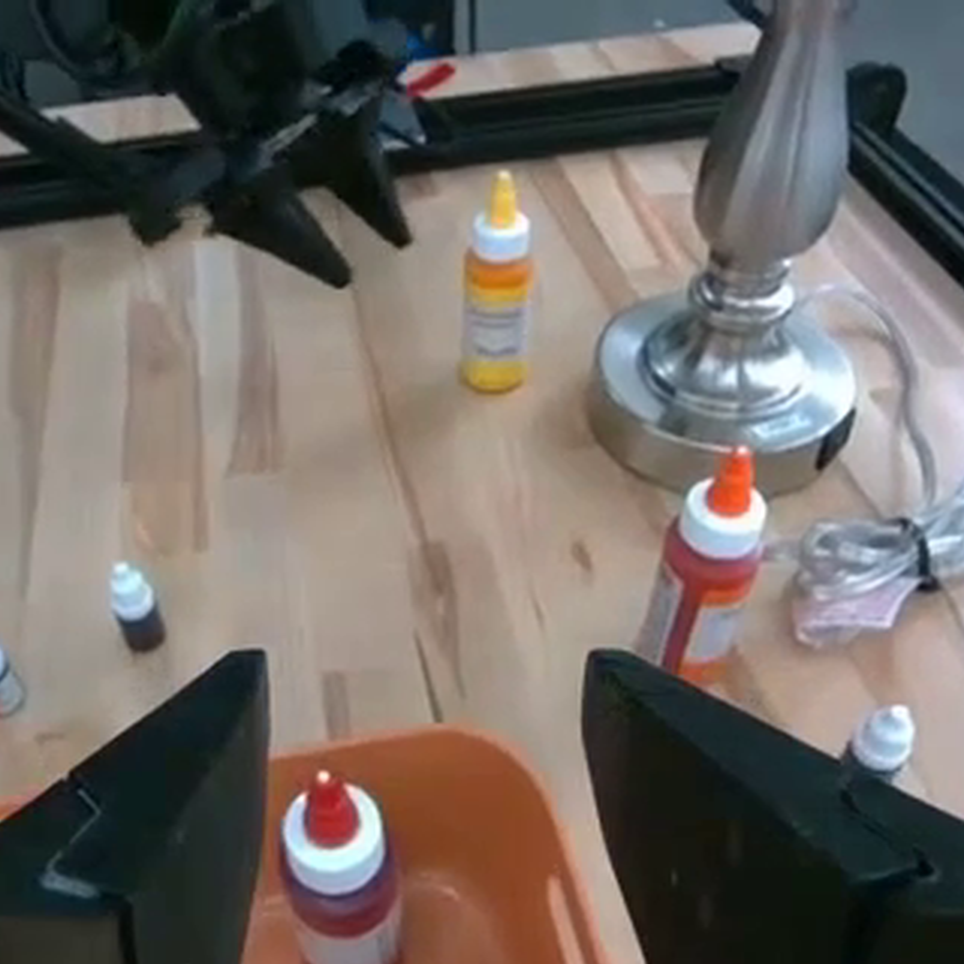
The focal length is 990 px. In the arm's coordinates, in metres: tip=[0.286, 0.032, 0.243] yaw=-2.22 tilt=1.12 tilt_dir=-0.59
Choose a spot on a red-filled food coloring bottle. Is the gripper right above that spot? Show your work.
Red-filled food coloring bottle: at (335, 854)
Going straight down, the gripper lands: below the image
Gap right in the image ≈ -0.035 m
Gap up in the image ≈ 0.058 m
Image right, in the arm's axes = (cos(yaw), sin(yaw)) = (cos(-2.22), sin(-2.22)) = (-0.605, -0.797)
Image up, in the arm's axes = (-sin(yaw), cos(yaw)) = (0.797, -0.605)
Move = gap right × image right + gap up × image up = -0.035 × (-0.605, -0.797) + 0.058 × (0.797, -0.605) = (0.067, -0.007) m
Goal = tip + move = (0.286, 0.032) + (0.067, -0.007) = (0.353, 0.025) m
Distance to move = √(0.067² + (-0.007)²) = 0.067 m
Lined up (within 0.02 m)? 0.067 ≥ 0.02, so no
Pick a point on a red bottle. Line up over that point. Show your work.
Red bottle: at (709, 555)
Going straight down, the gripper lands: below the image
Gap right in the image ≈ 0.093 m
Gap up in the image ≈ 0.171 m
Image right, in the arm's axes = (cos(yaw), sin(yaw)) = (cos(-2.22), sin(-2.22)) = (-0.605, -0.797)
Image up, in the arm's axes = (-sin(yaw), cos(yaw)) = (0.797, -0.605)
Move = gap right × image right + gap up × image up = 0.093 × (-0.605, -0.797) + 0.171 × (0.797, -0.605) = (0.080, -0.178) m
Goal = tip + move = (0.286, 0.032) + (0.080, -0.178) = (0.366, -0.146) m
Distance to move = √(0.080² + (-0.178)²) = 0.195 m
Lined up before the move (within 0.02 m)? 0.195 ≥ 0.02, so no
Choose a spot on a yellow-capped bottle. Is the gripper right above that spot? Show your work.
Yellow-capped bottle: at (501, 230)
Going straight down, the gripper lands: below the image
Gap right in the image ≈ 0.040 m
Gap up in the image ≈ 0.368 m
Image right, in the arm's axes = (cos(yaw), sin(yaw)) = (cos(-2.22), sin(-2.22)) = (-0.605, -0.797)
Image up, in the arm's axes = (-sin(yaw), cos(yaw)) = (0.797, -0.605)
Move = gap right × image right + gap up × image up = 0.040 × (-0.605, -0.797) + 0.368 × (0.797, -0.605) = (0.269, -0.255) m
Goal = tip + move = (0.286, 0.032) + (0.269, -0.255) = (0.555, -0.223) m
Distance to move = √(0.269² + (-0.255)²) = 0.371 m
Lined up (within 0.02 m)? 0.371 ≥ 0.02, so no
